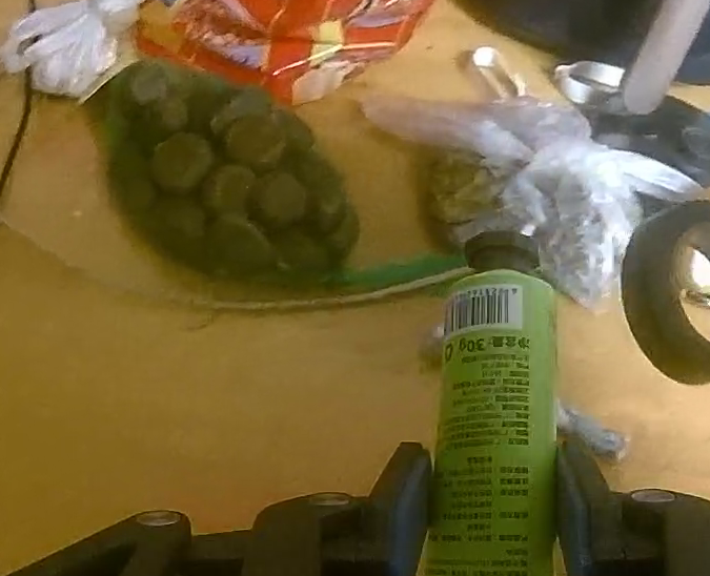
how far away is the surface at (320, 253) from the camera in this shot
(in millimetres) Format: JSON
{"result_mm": 385}
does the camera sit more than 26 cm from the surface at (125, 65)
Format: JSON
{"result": true}
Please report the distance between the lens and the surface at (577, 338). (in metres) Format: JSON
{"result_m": 0.408}
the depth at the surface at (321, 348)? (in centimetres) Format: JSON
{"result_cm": 37.4}
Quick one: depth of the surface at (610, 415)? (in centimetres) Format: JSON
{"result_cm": 38.3}
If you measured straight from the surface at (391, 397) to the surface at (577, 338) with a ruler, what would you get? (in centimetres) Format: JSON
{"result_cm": 11.3}
